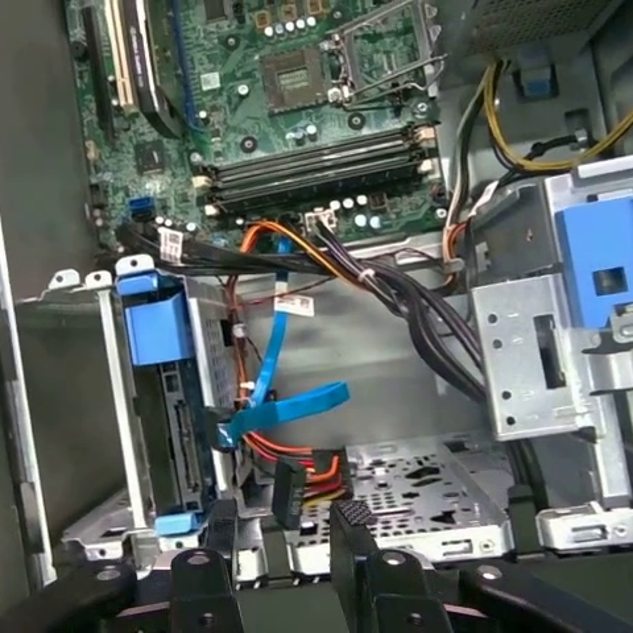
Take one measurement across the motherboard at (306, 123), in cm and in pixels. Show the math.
Actual size ≈ 24.9 cm
Endpoints: (83, 123), (434, 123)
Size in pixels = 434 − 83 = 351 px
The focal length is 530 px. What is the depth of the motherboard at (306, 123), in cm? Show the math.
Depth = focal length × actual size / size in pixels = 530 × 24.9 / 351 = 37.6 cm
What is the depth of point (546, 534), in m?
0.195
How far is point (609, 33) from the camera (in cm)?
31.8
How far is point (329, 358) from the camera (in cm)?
37.6
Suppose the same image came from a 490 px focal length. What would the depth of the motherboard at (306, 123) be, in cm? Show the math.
Depth = focal length × actual size / size in pixels = 490 × 24.9 / 351 = 34.8 cm
